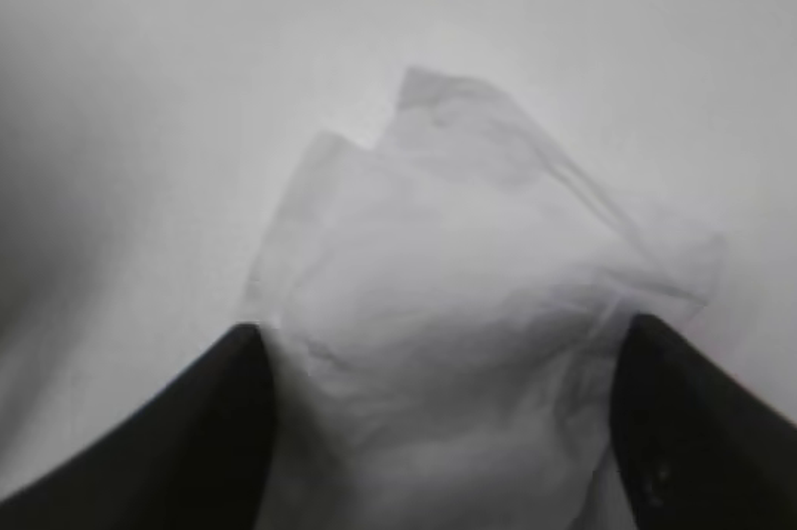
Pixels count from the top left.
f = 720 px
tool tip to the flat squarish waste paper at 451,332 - 1cm
